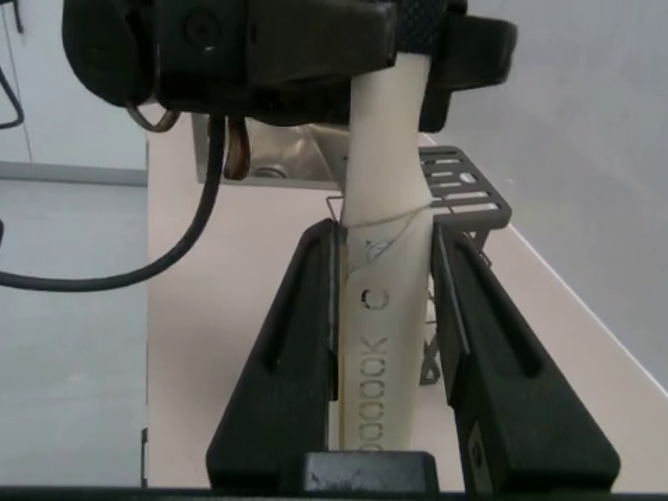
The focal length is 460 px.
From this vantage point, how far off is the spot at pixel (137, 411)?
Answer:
1208mm
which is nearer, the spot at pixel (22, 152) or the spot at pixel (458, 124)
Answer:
the spot at pixel (458, 124)
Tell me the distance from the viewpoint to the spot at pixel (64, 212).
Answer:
1778mm
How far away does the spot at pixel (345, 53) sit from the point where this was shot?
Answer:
108mm
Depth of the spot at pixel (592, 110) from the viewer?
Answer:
634mm
